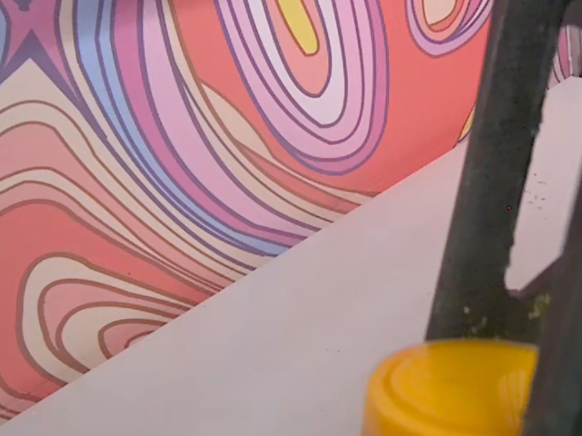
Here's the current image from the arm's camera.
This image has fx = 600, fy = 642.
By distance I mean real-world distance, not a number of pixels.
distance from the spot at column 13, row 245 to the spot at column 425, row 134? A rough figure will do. Approximately 17 in.
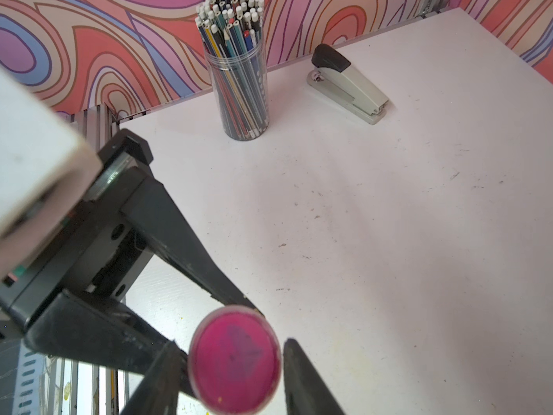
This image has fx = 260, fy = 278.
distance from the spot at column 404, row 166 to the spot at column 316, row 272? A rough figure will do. Approximately 8 in.
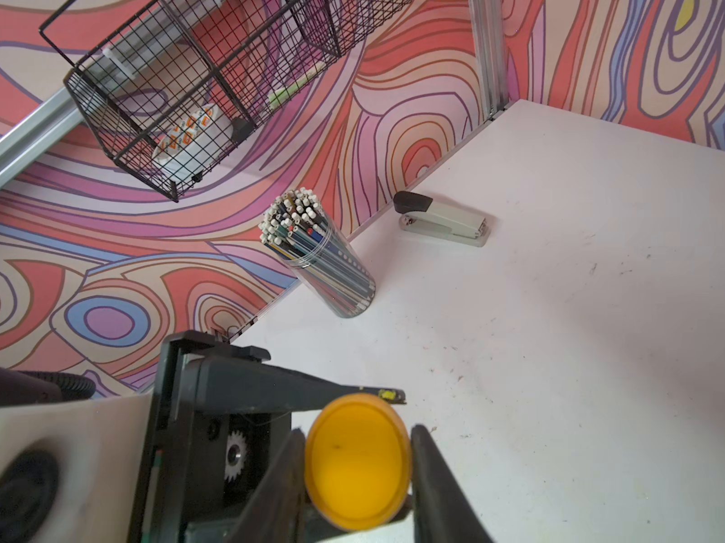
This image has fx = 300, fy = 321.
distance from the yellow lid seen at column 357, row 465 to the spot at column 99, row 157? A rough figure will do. Approximately 20 in.
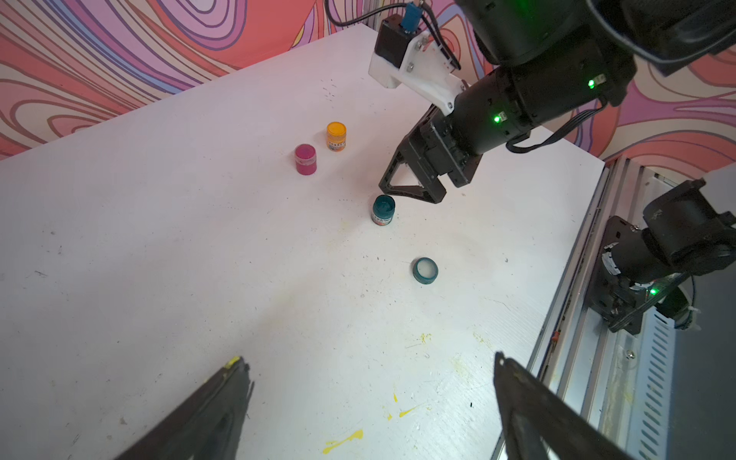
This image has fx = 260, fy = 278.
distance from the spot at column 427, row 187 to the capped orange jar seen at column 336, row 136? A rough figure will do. Approximately 9 in.
